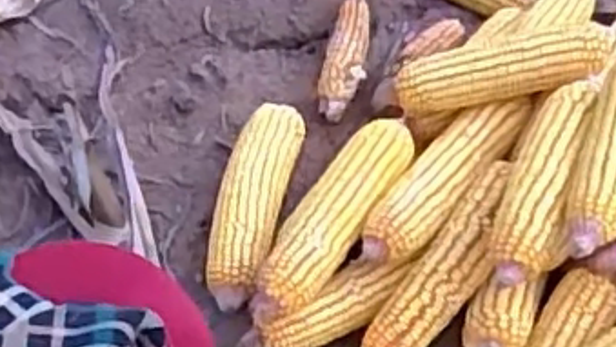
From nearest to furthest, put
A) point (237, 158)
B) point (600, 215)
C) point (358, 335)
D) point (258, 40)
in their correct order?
point (600, 215), point (358, 335), point (237, 158), point (258, 40)

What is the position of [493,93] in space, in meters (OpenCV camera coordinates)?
(0.165, -0.071, 0.897)

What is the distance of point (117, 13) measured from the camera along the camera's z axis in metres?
1.203

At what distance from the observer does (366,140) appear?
2.871ft

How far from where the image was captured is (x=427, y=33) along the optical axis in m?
1.062

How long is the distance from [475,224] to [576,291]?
0.095 m

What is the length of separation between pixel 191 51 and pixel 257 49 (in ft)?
0.241

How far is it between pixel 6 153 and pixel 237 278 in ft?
0.997

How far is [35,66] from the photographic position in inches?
45.79

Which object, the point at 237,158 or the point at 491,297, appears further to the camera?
the point at 237,158

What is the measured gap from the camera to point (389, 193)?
84.7cm

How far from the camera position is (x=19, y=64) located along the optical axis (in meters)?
1.177

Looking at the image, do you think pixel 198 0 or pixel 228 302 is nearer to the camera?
pixel 228 302

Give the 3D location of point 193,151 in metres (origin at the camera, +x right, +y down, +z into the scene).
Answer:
(-0.117, -0.022, 1.030)

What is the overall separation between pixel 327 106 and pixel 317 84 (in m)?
0.027

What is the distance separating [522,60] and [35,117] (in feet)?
1.705

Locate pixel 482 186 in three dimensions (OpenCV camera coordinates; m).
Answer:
(0.144, 0.010, 0.837)

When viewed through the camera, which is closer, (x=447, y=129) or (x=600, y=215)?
(x=600, y=215)

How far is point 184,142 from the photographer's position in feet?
3.409

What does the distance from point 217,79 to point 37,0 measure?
309 millimetres

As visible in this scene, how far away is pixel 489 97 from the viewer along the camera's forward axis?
89.9 cm

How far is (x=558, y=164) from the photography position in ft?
2.588

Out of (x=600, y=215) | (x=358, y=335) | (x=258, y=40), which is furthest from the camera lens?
(x=258, y=40)
